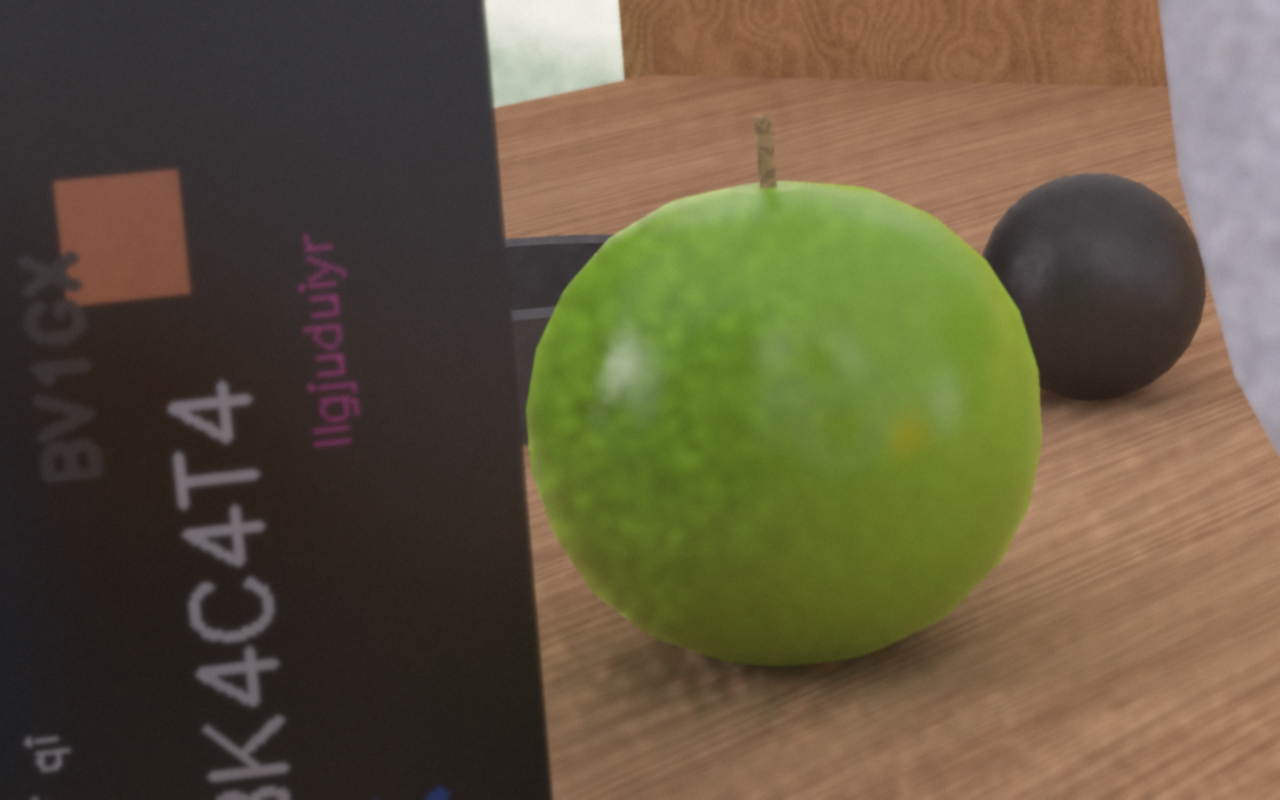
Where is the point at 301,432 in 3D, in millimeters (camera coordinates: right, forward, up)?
(-33, 331, -3)

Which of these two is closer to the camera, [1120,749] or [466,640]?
[466,640]

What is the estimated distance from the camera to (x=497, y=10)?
3357 millimetres

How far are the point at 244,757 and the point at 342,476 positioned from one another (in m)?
0.03

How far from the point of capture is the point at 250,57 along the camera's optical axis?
323 mm

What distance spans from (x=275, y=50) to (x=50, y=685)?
0.07m

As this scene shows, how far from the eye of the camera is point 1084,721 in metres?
0.46

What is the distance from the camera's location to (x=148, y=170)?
0.32 meters

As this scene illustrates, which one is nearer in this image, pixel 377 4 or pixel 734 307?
pixel 377 4

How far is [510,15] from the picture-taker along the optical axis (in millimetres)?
3360

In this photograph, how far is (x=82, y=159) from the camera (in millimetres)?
322

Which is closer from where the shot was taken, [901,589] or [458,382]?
[458,382]

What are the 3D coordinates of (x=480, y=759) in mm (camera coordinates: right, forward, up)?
(-16, 340, -36)

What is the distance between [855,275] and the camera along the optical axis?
0.47 m

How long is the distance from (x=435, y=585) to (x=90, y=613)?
1.31 inches

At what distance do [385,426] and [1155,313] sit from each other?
322mm

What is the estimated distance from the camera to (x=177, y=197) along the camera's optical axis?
1.064 feet
